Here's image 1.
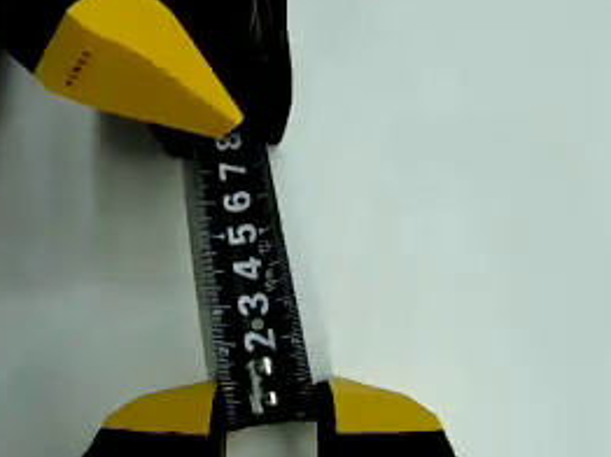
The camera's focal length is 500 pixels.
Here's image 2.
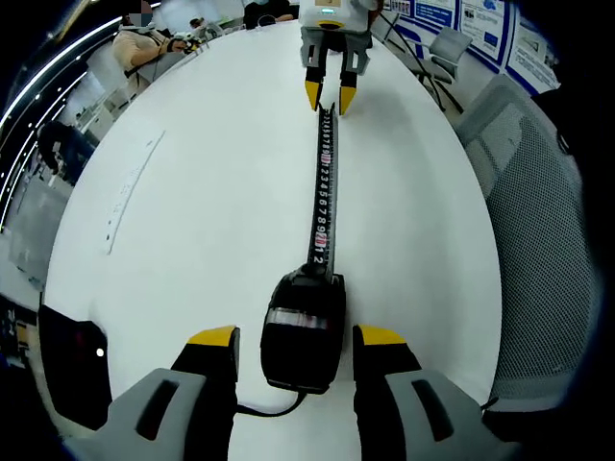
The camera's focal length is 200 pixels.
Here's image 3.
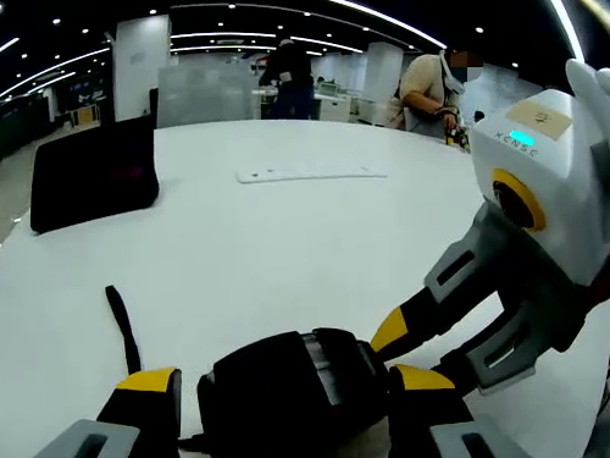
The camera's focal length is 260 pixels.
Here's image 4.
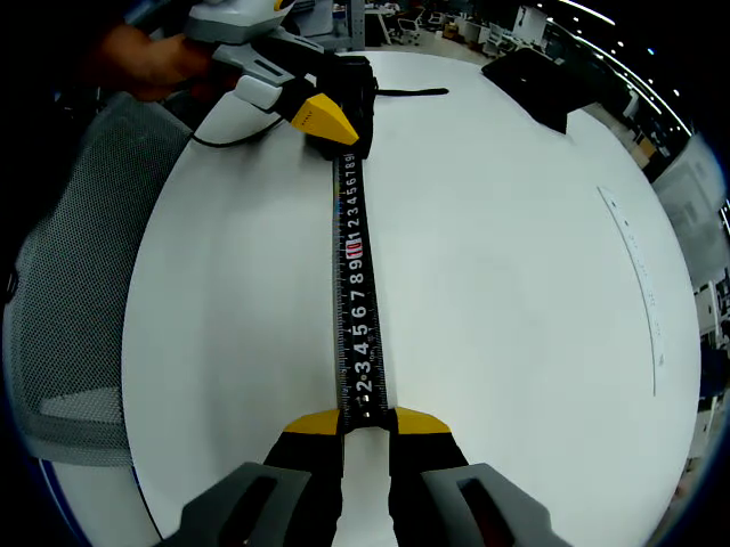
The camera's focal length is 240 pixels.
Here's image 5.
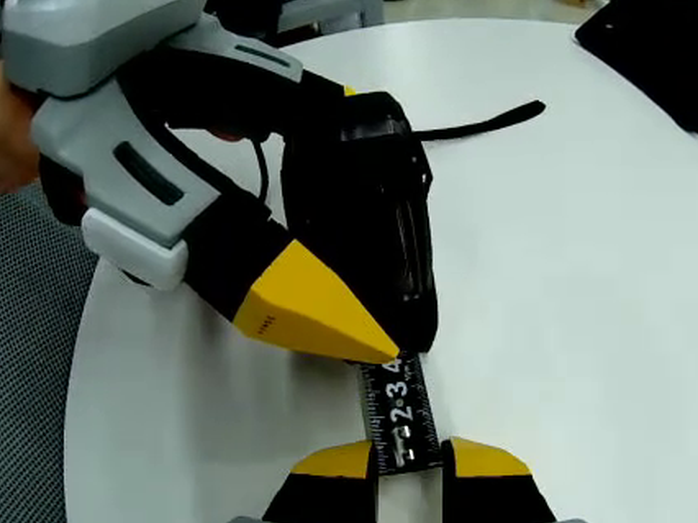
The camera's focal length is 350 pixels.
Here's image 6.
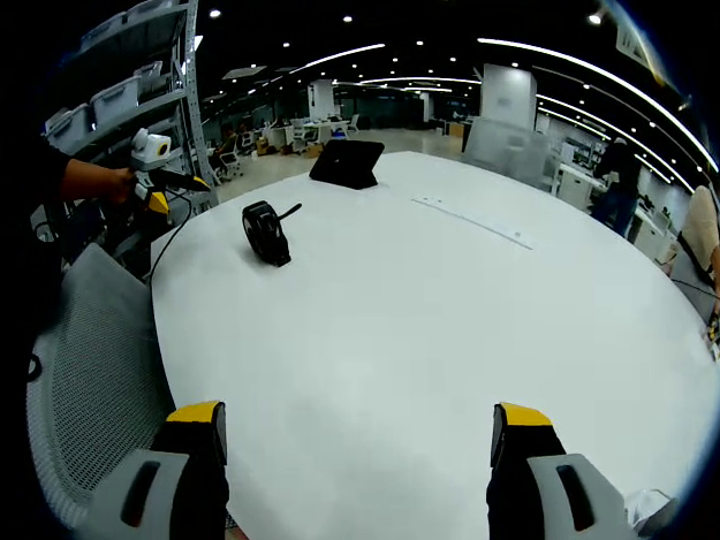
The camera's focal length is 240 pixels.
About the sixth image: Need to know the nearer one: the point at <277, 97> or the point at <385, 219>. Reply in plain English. Of the point at <277, 97> and the point at <385, 219>, nearest the camera position is the point at <385, 219>.
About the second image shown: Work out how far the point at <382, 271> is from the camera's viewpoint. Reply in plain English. Measured from the camera, the point at <382, 271> is 7.4 in away.
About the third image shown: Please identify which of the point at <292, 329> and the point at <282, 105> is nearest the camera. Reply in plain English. Of the point at <292, 329> and the point at <282, 105>, the shallower in depth is the point at <292, 329>.
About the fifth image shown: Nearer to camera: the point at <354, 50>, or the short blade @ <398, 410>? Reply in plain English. Between the point at <354, 50> and the short blade @ <398, 410>, the one that comes first in depth is the short blade @ <398, 410>.
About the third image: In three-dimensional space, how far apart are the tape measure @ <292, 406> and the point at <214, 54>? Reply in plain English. Between the tape measure @ <292, 406> and the point at <214, 54>, the distance is 266.7 in.
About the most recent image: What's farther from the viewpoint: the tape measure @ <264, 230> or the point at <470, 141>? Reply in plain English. Of the tape measure @ <264, 230> and the point at <470, 141>, the camera is farther from the point at <470, 141>.
